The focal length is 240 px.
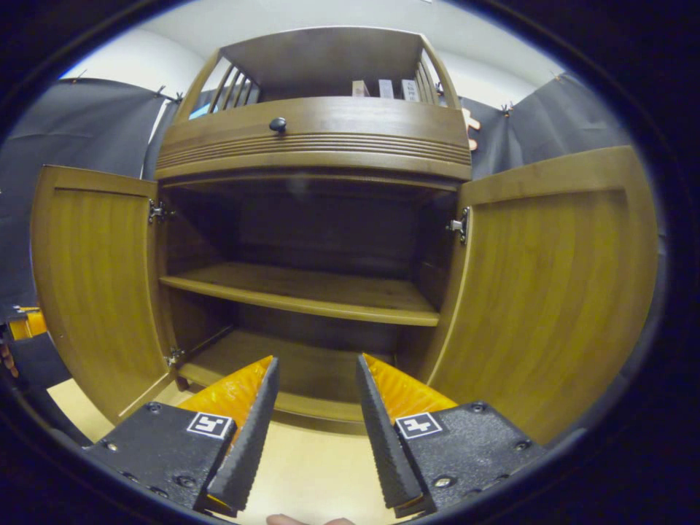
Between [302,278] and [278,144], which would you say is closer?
[278,144]

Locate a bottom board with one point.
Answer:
(257, 356)

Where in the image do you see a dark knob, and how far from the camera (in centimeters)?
(278, 125), 28.3 centimeters

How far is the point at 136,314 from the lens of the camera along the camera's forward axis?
309mm

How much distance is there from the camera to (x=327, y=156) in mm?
300

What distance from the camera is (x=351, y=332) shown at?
0.705 metres

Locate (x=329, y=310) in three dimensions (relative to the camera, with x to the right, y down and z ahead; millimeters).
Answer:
(-29, 83, 343)

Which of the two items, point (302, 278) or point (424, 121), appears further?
point (302, 278)

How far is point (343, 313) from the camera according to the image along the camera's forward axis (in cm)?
34.3

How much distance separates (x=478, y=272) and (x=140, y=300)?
0.582 metres

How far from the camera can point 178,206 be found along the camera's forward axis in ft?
1.282

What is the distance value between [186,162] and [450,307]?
0.517 m

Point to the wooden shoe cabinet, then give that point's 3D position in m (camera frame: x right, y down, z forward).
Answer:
[316,138], at (-0.043, -0.208, 0.299)

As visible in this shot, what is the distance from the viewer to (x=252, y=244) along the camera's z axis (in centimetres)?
64.9

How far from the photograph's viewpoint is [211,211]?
51.2 centimetres

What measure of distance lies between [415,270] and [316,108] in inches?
19.20

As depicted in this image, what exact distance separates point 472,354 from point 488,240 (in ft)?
0.489

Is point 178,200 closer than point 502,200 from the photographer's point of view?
No

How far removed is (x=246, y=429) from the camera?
63 mm

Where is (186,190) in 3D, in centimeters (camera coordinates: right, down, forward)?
(-34.9, -18.4, 39.5)
